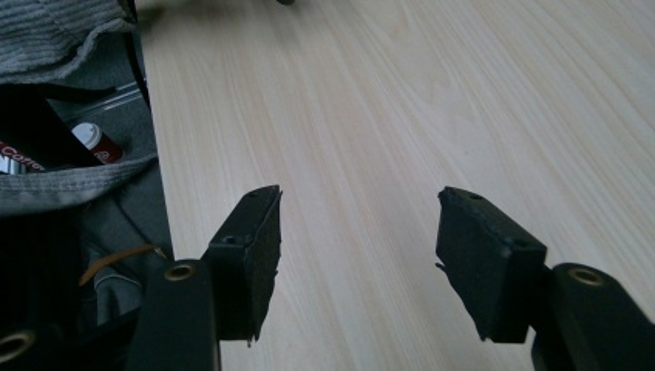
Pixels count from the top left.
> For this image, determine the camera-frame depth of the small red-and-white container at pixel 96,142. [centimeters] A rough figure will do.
99 centimeters
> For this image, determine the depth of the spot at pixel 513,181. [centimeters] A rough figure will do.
24 centimeters
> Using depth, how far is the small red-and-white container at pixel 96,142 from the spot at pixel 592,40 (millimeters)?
1155 millimeters
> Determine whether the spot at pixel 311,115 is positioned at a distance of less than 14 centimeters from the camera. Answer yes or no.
no
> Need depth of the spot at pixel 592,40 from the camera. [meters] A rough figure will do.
0.28 meters
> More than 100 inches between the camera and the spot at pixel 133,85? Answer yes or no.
no
